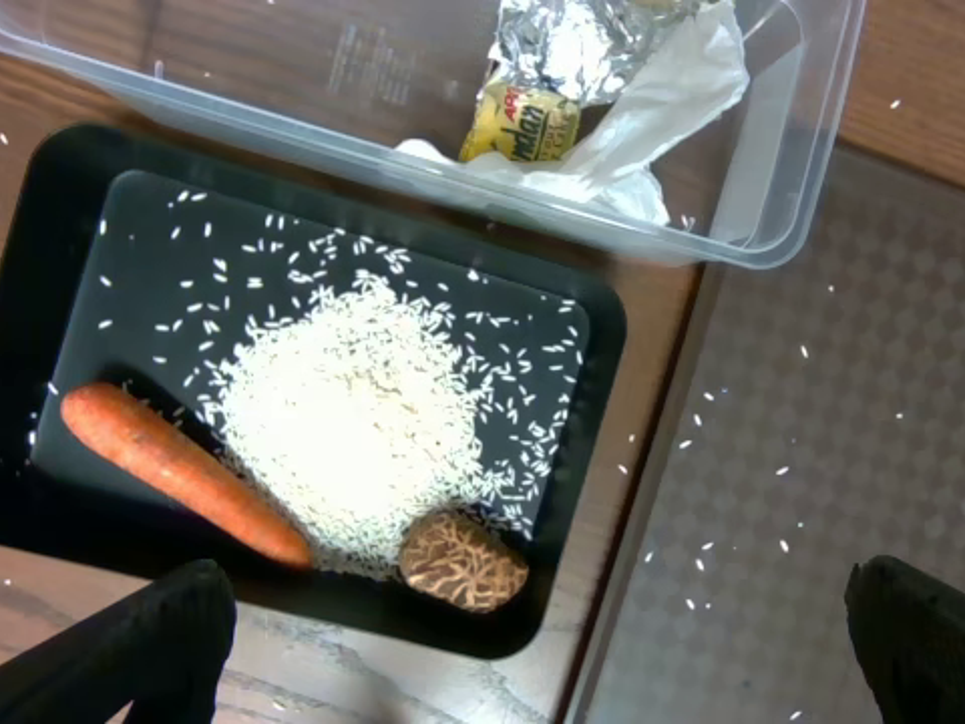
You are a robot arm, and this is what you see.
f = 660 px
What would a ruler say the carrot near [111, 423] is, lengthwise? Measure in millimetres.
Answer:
136 millimetres.
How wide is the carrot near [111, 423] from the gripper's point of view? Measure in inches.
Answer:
0.9 inches.
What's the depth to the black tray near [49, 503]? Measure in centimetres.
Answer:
31.9 centimetres.
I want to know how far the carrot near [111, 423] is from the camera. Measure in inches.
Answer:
11.7 inches.
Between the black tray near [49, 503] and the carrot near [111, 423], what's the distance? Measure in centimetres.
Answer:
6.5 centimetres.
